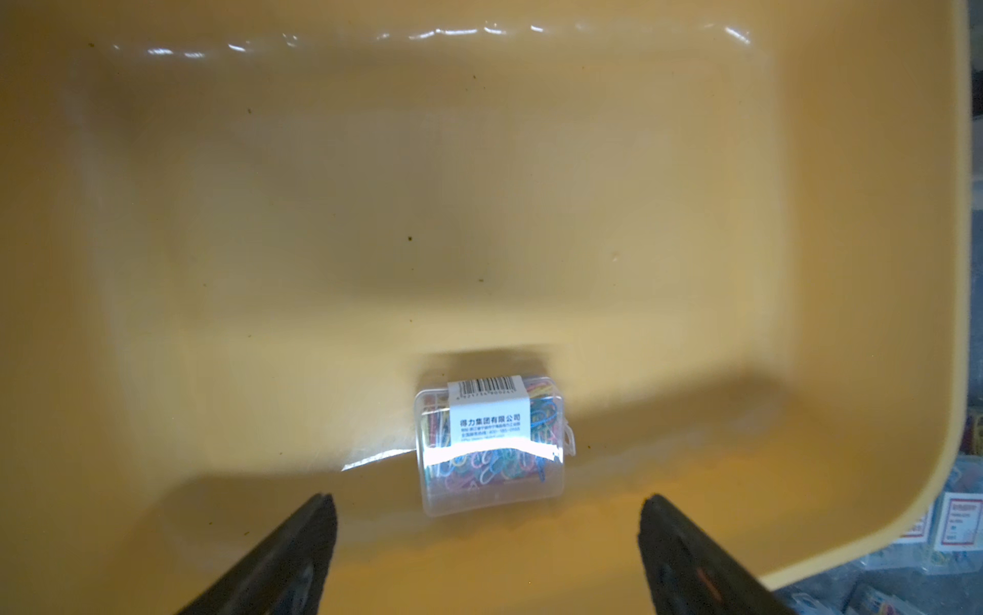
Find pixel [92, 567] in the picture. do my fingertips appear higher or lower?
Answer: Higher.
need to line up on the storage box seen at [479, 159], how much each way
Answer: Left: 0.4 centimetres / up: 7.4 centimetres.
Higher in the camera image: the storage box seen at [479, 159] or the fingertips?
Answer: The storage box seen at [479, 159].
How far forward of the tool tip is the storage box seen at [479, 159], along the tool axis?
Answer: 11.4 centimetres.
